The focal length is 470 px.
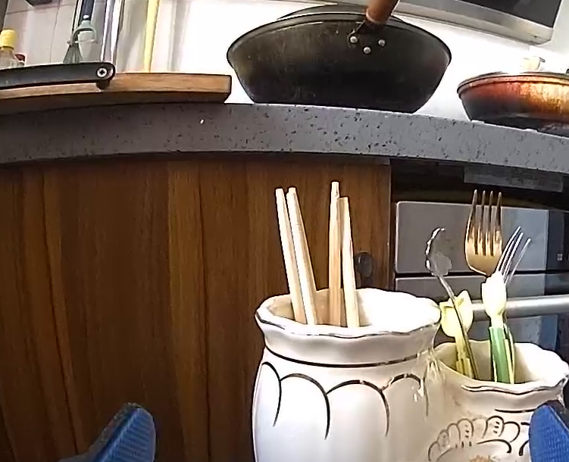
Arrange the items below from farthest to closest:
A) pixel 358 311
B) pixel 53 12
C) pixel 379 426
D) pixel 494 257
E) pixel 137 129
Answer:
pixel 53 12, pixel 137 129, pixel 494 257, pixel 358 311, pixel 379 426

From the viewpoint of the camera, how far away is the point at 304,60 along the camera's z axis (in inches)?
24.32

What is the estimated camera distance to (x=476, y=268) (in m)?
0.292

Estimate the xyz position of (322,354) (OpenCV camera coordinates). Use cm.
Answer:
(1.5, 4.8, 17.9)

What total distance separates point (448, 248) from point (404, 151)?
0.393 ft

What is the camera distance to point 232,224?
435 mm

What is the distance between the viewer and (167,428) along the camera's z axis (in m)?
0.431

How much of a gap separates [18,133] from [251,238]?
0.245 m

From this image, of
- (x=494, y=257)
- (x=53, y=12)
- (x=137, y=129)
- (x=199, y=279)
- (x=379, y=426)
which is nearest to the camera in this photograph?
(x=379, y=426)

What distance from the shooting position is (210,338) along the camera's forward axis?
0.435m

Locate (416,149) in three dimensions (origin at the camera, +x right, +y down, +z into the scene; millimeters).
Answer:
(124, -80, 430)

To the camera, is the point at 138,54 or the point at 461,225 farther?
the point at 138,54

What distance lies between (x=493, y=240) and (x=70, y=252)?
1.193 ft

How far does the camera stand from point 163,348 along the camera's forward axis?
42.8cm

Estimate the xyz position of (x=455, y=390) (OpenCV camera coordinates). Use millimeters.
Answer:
(81, 76, 203)

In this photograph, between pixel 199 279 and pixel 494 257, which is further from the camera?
pixel 199 279

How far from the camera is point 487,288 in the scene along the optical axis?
0.260m

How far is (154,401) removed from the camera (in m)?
0.428

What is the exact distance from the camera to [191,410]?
1.425 ft

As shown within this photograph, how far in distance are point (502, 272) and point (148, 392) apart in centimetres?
34.2

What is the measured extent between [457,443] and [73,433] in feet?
1.288

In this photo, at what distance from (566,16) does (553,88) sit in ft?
2.255
